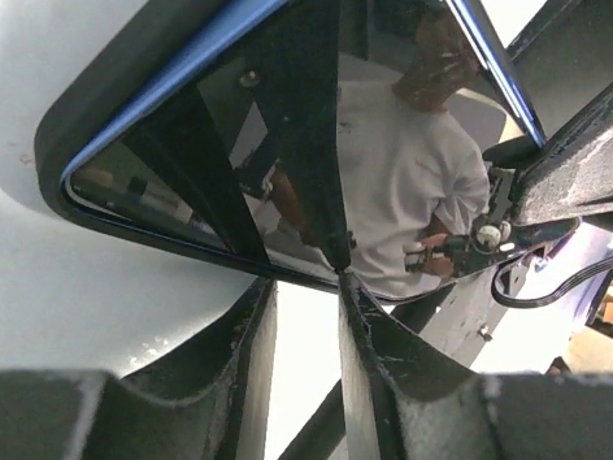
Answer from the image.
1. In terms of distance to the camera, which is greater: the spot at (147,433) or the spot at (281,217)?
the spot at (281,217)
2. In terms of distance to the camera, which is greater: the spot at (573,404) or the spot at (431,338)?
the spot at (431,338)
3. In terms of distance to the camera, which is greater: the spot at (77,53) or the spot at (83,291)?
the spot at (83,291)
4. In this picture, how far from the camera is the spot at (475,96), in cm? A rough figure will do.
10 centimetres
5. I need the actual distance from the spot at (83,291) to the spot at (475,96), not the on-screen one. Measure in cm. A rough figure will do.
9 centimetres
6. What's the straight distance from the spot at (281,217) over to the spot at (77,53), in cm? A rough figure will do.
5 centimetres
7. Distance of the spot at (431,338) relative to the spot at (147,433), in cm? A rough figure will do.
26 centimetres
